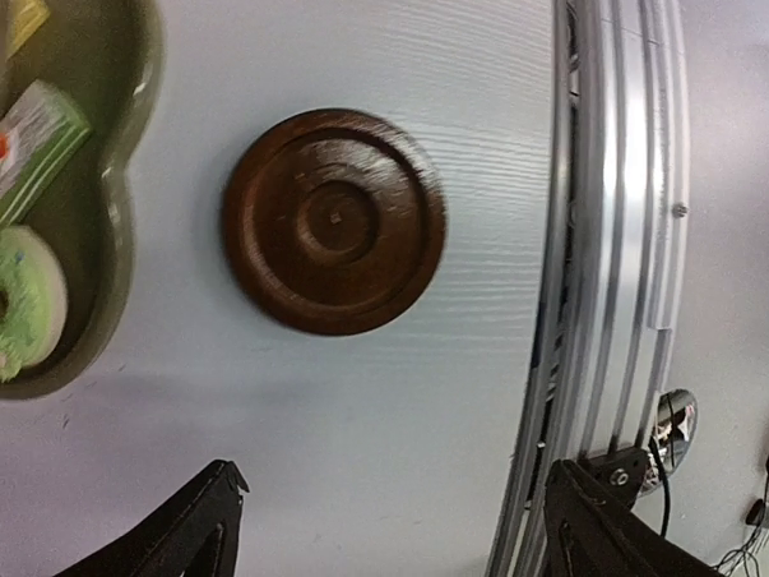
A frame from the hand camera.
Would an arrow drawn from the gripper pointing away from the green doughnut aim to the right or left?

Right

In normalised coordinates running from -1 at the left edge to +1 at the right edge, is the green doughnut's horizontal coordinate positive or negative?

Negative

